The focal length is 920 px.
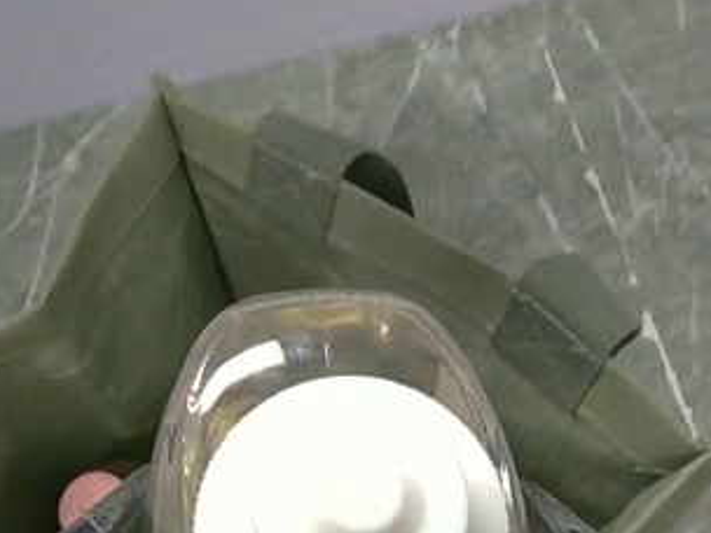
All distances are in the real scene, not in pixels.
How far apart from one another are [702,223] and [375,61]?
271 millimetres

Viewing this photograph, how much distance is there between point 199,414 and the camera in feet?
0.426

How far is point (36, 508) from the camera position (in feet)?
1.355

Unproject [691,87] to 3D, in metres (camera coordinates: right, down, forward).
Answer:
(0.246, -0.130, 0.689)

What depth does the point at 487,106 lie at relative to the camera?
0.696 m

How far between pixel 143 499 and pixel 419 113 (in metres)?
0.596

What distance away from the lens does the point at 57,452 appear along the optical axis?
0.407 metres

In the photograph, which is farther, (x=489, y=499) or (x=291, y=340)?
(x=291, y=340)

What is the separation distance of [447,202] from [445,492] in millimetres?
565

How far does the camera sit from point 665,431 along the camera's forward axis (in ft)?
0.924

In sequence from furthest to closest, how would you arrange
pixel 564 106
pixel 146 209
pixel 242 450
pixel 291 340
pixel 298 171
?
pixel 564 106 > pixel 146 209 > pixel 298 171 > pixel 291 340 > pixel 242 450

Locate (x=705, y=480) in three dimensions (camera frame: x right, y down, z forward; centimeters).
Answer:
(11.0, 6.7, 28.1)

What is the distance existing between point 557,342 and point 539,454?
0.192 feet

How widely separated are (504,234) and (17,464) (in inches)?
14.74

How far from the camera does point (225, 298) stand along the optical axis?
0.459 m

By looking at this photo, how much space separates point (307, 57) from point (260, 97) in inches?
1.96

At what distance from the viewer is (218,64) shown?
0.722 meters

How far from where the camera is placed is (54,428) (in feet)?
1.289

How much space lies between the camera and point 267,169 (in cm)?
34.5

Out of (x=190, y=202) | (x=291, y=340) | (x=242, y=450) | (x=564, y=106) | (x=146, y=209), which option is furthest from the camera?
(x=564, y=106)

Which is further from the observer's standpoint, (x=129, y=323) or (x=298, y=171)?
(x=129, y=323)

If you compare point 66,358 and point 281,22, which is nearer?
point 66,358

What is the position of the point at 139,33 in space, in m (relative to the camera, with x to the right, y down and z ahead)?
(-0.155, -0.165, 0.676)
